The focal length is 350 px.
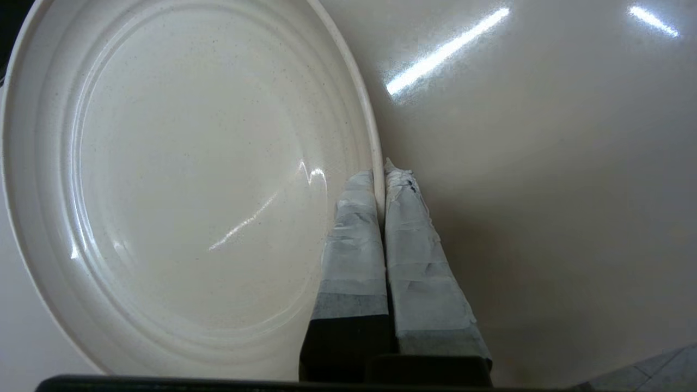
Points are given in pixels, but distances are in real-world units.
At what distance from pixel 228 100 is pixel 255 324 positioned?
0.113m

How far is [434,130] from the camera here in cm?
14.4

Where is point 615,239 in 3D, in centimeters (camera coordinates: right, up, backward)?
(10.0, -1.6, -13.3)

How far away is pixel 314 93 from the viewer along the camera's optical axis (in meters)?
0.151

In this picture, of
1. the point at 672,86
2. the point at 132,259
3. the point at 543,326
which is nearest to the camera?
the point at 672,86

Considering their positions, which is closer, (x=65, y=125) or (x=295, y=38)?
(x=295, y=38)

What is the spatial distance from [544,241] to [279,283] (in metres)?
0.120

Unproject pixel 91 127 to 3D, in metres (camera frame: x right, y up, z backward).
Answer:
(-0.139, 0.038, -0.187)

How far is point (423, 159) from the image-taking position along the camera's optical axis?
14.7 centimetres

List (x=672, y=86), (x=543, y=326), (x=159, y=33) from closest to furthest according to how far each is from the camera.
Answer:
(x=672, y=86)
(x=543, y=326)
(x=159, y=33)

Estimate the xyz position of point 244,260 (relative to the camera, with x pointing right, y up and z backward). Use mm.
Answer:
(-55, -32, -180)

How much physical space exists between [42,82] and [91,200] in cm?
6.3

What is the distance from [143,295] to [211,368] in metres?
0.057

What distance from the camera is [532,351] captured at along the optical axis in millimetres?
147

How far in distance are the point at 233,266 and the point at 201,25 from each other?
0.390 ft

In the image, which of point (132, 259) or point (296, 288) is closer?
point (296, 288)

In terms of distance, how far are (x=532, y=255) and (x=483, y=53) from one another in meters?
0.082

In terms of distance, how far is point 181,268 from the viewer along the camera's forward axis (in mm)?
190

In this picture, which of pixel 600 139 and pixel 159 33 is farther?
pixel 159 33

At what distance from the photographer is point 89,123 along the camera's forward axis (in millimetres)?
187

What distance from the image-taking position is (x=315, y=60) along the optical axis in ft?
0.480

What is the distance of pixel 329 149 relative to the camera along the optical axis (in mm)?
155

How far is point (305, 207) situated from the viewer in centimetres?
16.5
